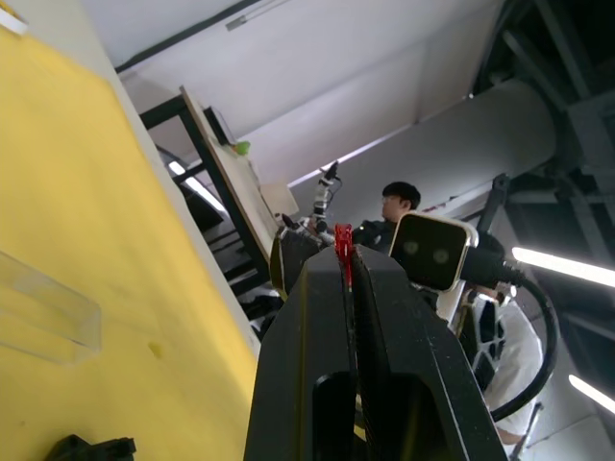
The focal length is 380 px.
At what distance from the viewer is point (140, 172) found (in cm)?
56.9

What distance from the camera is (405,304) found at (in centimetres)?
6.8

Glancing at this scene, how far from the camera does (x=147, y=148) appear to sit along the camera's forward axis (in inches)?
26.02

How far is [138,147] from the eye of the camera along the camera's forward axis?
0.619 meters

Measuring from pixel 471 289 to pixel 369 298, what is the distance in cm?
18.2

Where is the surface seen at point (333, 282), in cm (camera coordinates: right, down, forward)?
(0.5, 1.0, 7.4)

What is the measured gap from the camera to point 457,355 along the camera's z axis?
0.063m

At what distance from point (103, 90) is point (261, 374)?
0.671m

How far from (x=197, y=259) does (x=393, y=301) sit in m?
0.591

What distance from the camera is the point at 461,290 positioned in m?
0.229

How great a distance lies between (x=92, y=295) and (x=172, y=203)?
1.194 feet

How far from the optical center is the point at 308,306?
0.069 m

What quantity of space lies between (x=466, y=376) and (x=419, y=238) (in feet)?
0.600

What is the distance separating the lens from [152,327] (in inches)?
14.41

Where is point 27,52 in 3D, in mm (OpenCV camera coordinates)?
(-314, -201, 419)

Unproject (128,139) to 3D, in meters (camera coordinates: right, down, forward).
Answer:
(-0.283, -0.145, 0.593)

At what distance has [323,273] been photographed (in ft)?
0.253
